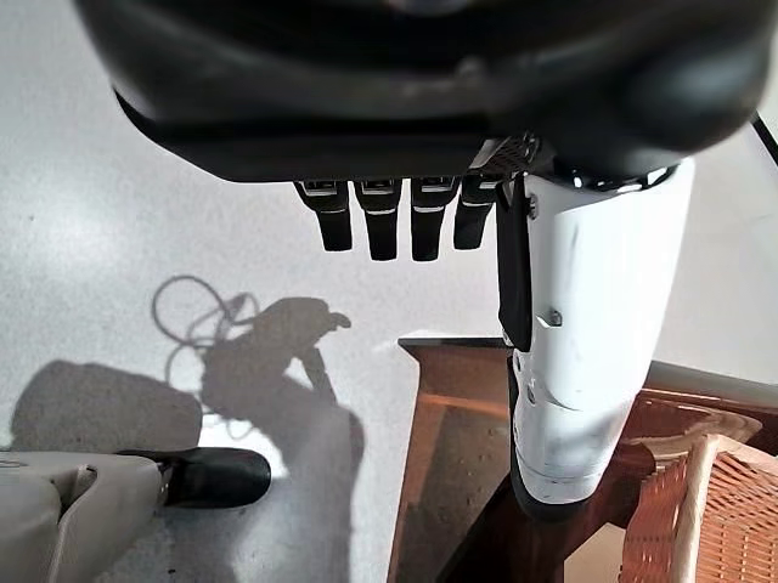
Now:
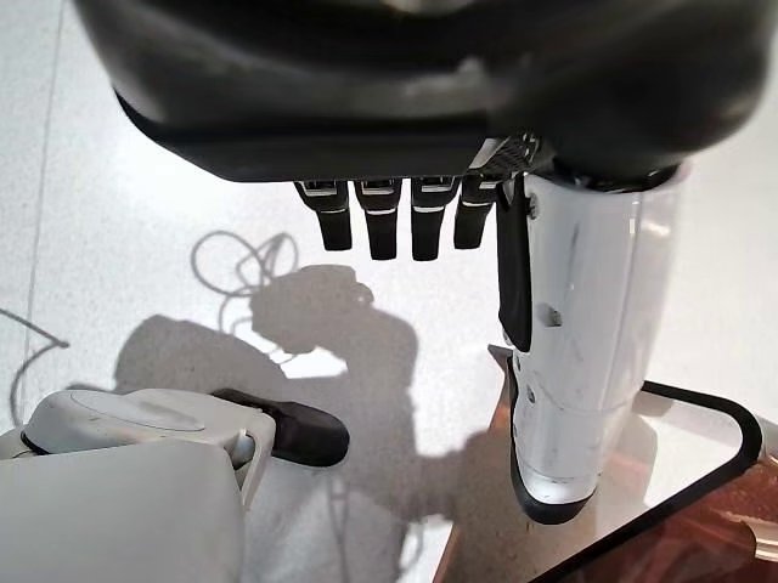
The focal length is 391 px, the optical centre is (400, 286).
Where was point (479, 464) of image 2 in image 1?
[410, 457]
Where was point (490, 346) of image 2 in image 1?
[399, 341]
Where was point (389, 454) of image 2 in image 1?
[317, 472]
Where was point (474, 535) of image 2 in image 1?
[419, 526]
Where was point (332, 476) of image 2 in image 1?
[260, 510]
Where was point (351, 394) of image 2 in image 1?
[265, 421]
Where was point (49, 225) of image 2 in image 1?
out of view
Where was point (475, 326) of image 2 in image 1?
[382, 324]
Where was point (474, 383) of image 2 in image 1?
[391, 379]
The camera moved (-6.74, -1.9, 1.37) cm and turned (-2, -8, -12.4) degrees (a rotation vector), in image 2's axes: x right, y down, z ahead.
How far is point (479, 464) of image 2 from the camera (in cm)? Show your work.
Same point in image 1: (410, 457)
Lens distortion: small
Without the rotation = (410, 457) rotated by (2, 8, 12.4) degrees = (429, 446)
Shift in x = 429 - 479 = -50 px
Pixels from centre = 429 - 400 = 29 px
Depth = (focal length * move right - pixels from centre * move ahead) / shift = (391 * (-6.74) - 29 * 1.37) / (-50) = (-2635.34 - 39.73) / (-50) = -2675.07 / (-50) = 53.5 cm
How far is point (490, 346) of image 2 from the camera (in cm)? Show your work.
Same point in image 1: (399, 341)
Lens distortion: small
Without the rotation = (399, 341) rotated by (2, 8, 12.4) degrees = (443, 332)
Shift in x = 443 - 490 = -47 px
Pixels from centre = 443 - 400 = 43 px
Depth = (focal length * move right - pixels from centre * move ahead) / shift = (391 * (-6.74) - 43 * 1.37) / (-47) = (-2635.34 - 58.91) / (-47) = -2694.25 / (-47) = 57.3 cm
